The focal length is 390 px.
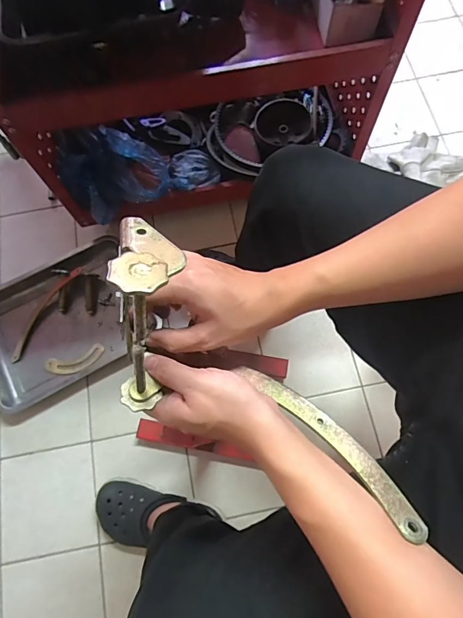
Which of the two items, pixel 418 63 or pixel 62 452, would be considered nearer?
pixel 62 452

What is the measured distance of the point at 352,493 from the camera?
10.82 inches

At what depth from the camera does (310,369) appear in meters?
0.859

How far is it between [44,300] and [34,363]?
14.9 centimetres

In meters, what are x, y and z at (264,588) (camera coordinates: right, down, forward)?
(0.027, 0.224, 0.312)

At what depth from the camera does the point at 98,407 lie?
2.726ft

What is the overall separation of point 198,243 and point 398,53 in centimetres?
54.9

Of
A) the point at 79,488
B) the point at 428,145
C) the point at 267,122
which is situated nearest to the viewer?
the point at 79,488

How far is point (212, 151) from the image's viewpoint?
0.868 m

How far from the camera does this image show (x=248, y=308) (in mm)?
311

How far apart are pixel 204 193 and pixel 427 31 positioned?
83.2cm

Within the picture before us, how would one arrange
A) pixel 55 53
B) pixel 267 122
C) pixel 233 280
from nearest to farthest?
pixel 233 280
pixel 55 53
pixel 267 122

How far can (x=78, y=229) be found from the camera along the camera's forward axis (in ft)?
3.061

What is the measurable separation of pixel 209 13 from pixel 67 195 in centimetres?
42.2

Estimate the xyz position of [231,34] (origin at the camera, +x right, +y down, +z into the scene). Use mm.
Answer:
(0, -487, 691)

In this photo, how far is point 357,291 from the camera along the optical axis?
1.063 ft

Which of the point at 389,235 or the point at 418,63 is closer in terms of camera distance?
the point at 389,235

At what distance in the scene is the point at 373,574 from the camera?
0.237 m

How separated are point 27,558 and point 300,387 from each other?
0.638 meters

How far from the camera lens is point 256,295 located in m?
0.317

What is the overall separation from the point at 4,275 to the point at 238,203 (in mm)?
582

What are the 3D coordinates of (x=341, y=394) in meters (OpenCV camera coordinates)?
(0.240, 0.185, 0.847)
